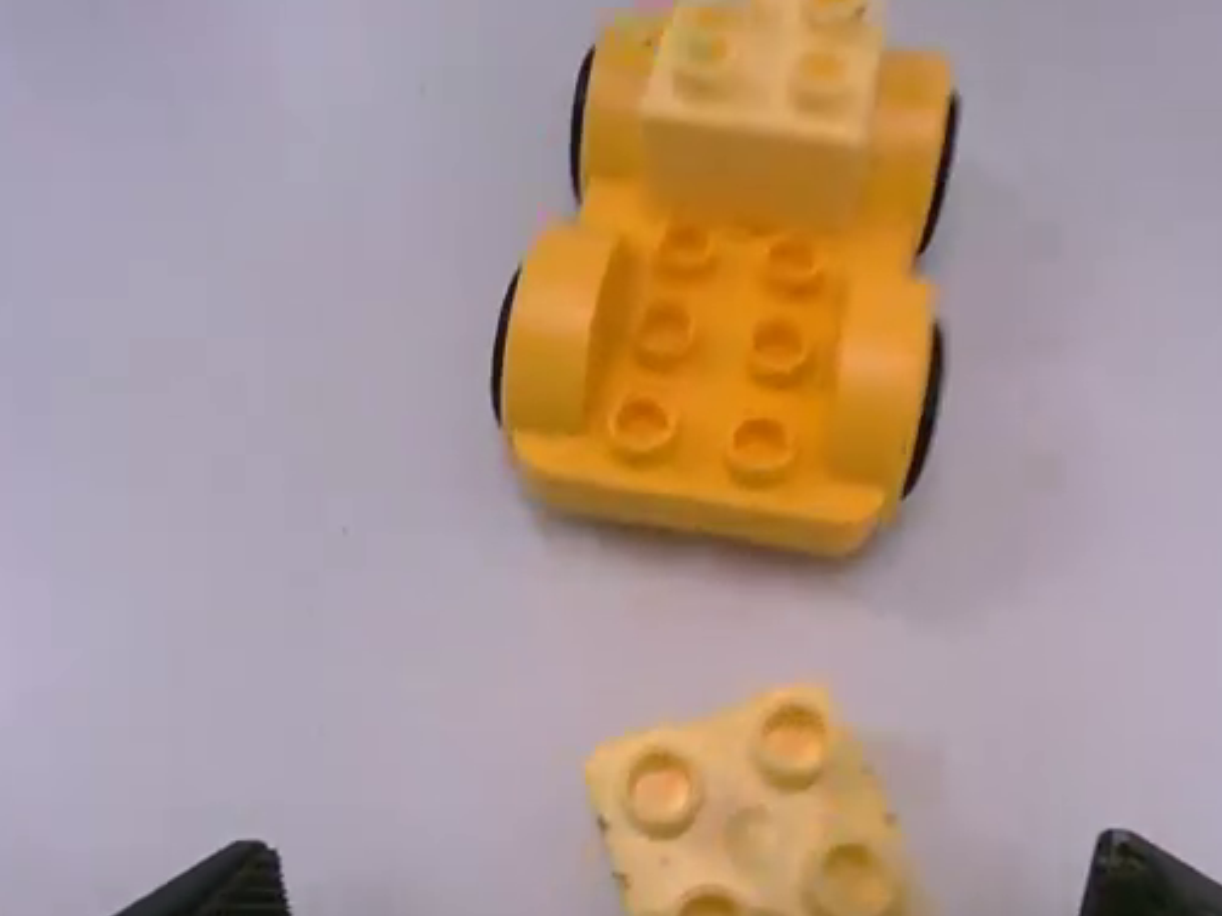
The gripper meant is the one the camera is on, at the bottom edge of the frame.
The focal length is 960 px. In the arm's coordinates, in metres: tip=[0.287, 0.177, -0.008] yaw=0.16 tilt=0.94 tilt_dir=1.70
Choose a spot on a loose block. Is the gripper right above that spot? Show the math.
Loose block: pixel (783, 883)
Where the gripper would land: (681, 900)
Error right in the image ≈ 0.010 m
Error up in the image ≈ 0.001 m
Image right, in the arm's axes = (cos(yaw), sin(yaw)) = (cos(0.16), sin(0.16)) = (0.987, 0.159)
Image up, in the arm's axes = (-sin(yaw), cos(yaw)) = (-0.159, 0.987)
Move = error right × image right + error up × image up = 0.010 × (0.987, 0.159) + 0.001 × (-0.159, 0.987) = (0.010, 0.003) m
New position = tip + move = (0.287, 0.177) + (0.010, 0.003) = (0.297, 0.180) m
Length of the move = √(0.010² + 0.003²) = 0.010 m
Lined up (within 0.02 m)? 0.010 < 0.02, so yes
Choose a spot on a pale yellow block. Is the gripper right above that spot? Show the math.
Pale yellow block: pixel (759, 132)
Where the gripper would land: (681, 900)
Error right in the image ≈ 0.010 m
Error up in the image ≈ 0.096 m
Image right, in the arm's axes = (cos(yaw), sin(yaw)) = (cos(0.16), sin(0.16)) = (0.987, 0.159)
Image up, in the arm's axes = (-sin(yaw), cos(yaw)) = (-0.159, 0.987)
Move = error right × image right + error up × image up = 0.010 × (0.987, 0.159) + 0.096 × (-0.159, 0.987) = (-0.005, 0.096) m
New position = tip + move = (0.287, 0.177) + (-0.005, 0.096) = (0.282, 0.273) m
Length of the move = √((-0.005)² + 0.096²) = 0.096 m
Lined up (within 0.02 m)? 0.096 ≥ 0.02, so no
